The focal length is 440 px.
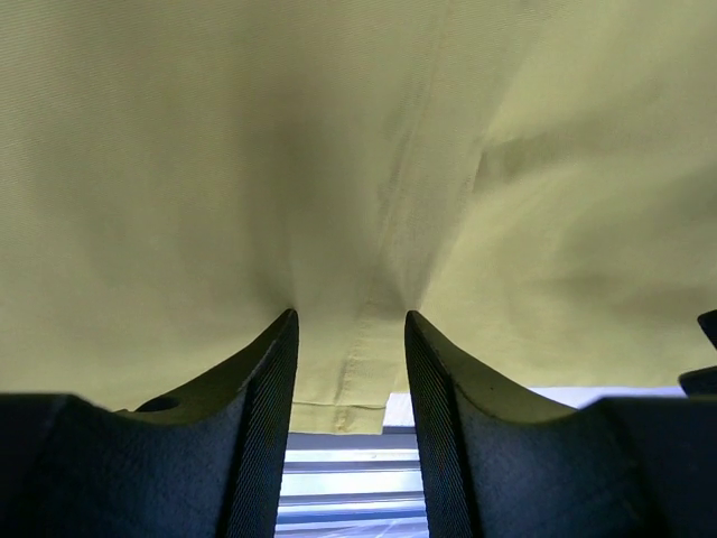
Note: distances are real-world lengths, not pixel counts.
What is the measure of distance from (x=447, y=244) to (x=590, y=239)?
0.217ft

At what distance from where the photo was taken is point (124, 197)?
0.129m

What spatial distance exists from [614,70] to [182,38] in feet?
0.420

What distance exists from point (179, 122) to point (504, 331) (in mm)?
151

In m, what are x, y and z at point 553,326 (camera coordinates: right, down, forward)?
(0.088, 0.025, 0.198)

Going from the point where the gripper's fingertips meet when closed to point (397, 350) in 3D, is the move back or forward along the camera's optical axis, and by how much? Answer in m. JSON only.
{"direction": "forward", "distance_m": 0.027}

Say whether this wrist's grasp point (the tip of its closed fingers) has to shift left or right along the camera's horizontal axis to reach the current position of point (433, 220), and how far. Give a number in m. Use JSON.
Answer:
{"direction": "right", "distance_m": 0.028}

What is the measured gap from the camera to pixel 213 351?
6.30 inches

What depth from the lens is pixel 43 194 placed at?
124mm

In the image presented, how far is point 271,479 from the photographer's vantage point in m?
0.098

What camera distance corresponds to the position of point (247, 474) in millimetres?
76

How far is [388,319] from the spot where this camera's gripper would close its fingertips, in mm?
23

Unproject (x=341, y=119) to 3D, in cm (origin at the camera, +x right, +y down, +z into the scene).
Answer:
(-0.5, -4.4, 12.6)

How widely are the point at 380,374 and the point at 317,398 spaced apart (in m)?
0.028

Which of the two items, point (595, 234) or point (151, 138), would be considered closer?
point (151, 138)

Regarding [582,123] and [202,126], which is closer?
[202,126]

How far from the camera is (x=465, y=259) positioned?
0.539 feet

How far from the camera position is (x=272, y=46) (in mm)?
115

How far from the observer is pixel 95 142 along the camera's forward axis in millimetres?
120

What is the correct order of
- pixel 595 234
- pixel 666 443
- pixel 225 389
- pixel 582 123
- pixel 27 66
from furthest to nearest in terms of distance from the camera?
pixel 595 234
pixel 582 123
pixel 27 66
pixel 225 389
pixel 666 443

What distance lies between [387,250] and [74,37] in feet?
0.339

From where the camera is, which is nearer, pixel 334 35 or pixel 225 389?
pixel 225 389

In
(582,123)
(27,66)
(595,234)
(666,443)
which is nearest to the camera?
(666,443)

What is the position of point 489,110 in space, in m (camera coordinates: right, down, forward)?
(0.039, -0.049, 0.132)

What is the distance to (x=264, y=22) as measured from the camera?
0.364 feet

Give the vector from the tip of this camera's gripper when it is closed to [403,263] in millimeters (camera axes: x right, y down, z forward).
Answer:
(19, -21, 6)

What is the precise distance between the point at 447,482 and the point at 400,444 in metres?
0.157
